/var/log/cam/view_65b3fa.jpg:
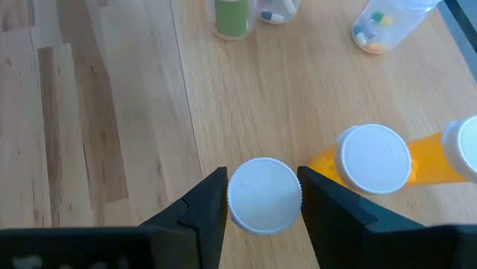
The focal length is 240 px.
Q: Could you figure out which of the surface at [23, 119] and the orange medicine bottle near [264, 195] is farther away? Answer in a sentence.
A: As for the surface at [23, 119] and the orange medicine bottle near [264, 195], the farther away is the surface at [23, 119].
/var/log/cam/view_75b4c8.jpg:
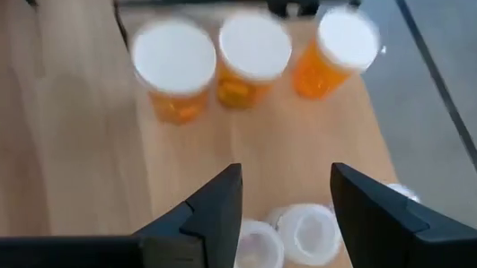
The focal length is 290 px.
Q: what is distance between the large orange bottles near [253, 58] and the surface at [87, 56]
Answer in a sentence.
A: The distance of the large orange bottles near [253, 58] from the surface at [87, 56] is about 28.6cm.
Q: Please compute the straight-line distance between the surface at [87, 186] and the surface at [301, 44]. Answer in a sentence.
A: Measured point to point, the surface at [87, 186] and the surface at [301, 44] are 27.1cm apart.
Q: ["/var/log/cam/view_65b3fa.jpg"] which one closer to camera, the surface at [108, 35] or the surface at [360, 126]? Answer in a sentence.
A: Of the surface at [108, 35] and the surface at [360, 126], nearest the camera position is the surface at [360, 126].
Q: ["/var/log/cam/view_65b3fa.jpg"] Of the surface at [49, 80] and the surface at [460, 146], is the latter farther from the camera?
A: no
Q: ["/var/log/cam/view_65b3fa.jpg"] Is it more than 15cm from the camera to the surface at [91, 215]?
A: yes
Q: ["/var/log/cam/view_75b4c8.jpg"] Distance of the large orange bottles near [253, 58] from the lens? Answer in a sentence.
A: The distance between the lens and the large orange bottles near [253, 58] is 16.9cm.
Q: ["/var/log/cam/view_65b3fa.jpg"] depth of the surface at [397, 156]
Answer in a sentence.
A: The depth at the surface at [397, 156] is 8.5cm.
